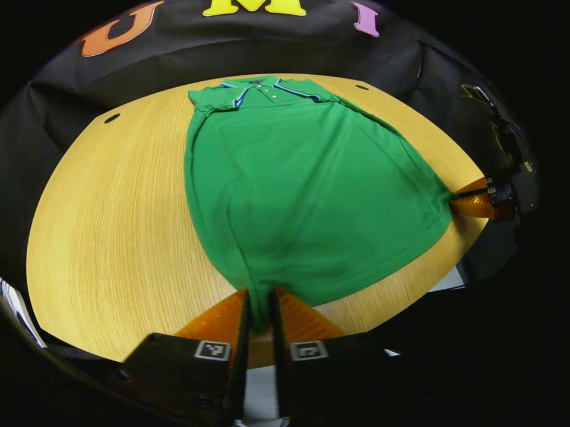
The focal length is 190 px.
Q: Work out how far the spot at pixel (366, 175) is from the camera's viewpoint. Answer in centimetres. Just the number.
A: 21
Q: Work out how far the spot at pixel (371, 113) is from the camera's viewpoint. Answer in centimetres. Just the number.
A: 34
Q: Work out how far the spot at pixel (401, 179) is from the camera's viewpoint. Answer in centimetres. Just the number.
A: 21
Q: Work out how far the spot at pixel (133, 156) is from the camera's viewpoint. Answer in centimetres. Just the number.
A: 20
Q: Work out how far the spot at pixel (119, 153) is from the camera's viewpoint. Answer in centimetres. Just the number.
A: 20
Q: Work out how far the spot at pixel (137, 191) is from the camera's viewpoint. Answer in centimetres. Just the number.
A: 16
